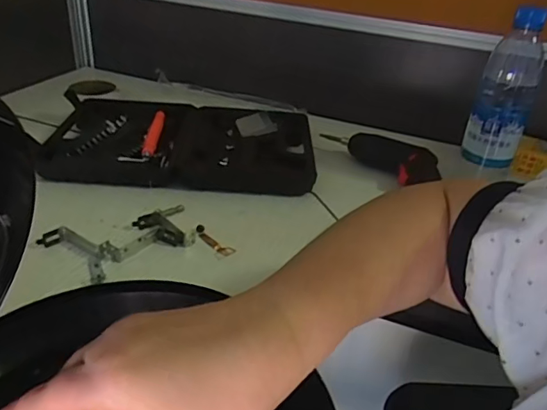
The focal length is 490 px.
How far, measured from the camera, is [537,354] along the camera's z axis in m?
0.273

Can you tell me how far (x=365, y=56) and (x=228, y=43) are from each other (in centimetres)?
23.6

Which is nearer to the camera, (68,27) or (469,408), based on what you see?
(469,408)

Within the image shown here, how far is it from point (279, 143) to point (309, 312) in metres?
0.470

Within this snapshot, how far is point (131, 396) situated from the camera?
0.194m

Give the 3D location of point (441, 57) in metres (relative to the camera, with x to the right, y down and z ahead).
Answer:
(0.246, -0.215, 0.714)

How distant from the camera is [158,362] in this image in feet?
0.657

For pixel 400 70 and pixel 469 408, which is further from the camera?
pixel 400 70

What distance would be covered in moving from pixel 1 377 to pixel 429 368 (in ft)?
1.751

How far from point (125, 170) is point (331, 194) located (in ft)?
0.843

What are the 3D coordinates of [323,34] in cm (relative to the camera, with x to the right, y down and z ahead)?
(7.7, -26.2, 75.4)

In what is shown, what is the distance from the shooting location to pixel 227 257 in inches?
18.96

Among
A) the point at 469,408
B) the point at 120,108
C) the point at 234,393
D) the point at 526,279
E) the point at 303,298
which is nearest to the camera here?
the point at 234,393

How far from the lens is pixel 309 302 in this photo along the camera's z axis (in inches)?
9.33

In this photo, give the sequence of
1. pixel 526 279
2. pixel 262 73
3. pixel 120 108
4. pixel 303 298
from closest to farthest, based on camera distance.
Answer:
pixel 303 298 → pixel 526 279 → pixel 120 108 → pixel 262 73

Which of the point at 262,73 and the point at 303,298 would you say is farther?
the point at 262,73

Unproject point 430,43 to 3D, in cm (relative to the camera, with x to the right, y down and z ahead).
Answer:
(22.7, -23.2, 70.4)

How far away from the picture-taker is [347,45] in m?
0.749

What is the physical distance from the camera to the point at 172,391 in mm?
197

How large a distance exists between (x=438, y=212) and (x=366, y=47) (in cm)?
46.8

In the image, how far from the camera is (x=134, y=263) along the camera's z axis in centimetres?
46.9

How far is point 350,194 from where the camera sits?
0.631 meters

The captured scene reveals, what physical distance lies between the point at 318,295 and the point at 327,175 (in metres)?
0.404
